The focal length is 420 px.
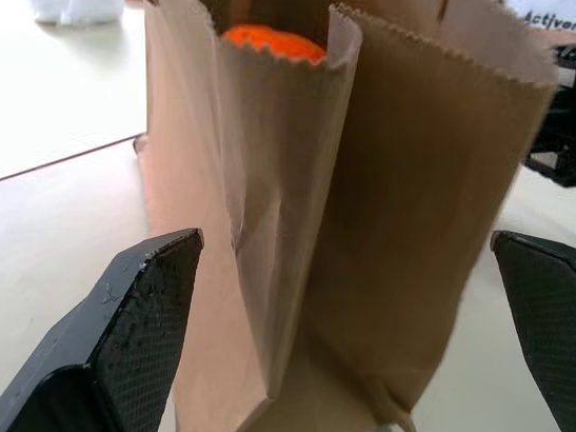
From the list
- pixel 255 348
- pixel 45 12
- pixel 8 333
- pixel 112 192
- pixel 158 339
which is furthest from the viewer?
pixel 45 12

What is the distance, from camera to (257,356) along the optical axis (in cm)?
9.9

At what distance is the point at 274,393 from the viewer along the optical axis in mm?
99

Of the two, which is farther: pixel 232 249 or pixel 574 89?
pixel 574 89

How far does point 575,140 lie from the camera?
0.604 feet

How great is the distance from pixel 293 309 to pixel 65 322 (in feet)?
0.146

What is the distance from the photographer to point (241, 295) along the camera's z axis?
0.334 feet

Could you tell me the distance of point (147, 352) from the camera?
0.071 metres

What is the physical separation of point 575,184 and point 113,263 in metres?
0.209

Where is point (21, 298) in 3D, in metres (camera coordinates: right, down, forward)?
(-0.116, 0.036, 0.185)

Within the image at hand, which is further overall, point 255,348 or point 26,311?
point 26,311

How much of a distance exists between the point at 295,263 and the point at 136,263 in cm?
3.1

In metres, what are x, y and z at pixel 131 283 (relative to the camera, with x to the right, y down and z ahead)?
(-0.025, 0.011, 0.069)

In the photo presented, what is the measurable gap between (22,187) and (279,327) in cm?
20.5

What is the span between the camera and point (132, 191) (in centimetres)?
24.6

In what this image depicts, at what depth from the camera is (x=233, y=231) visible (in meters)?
0.100

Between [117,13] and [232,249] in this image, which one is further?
[117,13]

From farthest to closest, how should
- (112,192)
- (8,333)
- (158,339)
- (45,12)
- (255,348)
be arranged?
(45,12)
(112,192)
(8,333)
(255,348)
(158,339)

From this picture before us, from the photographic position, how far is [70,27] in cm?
38.3

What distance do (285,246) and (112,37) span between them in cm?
38.2

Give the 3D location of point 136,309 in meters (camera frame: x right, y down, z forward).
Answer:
(-0.024, 0.015, 0.068)

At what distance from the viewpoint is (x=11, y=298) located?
185mm

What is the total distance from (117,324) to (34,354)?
11mm
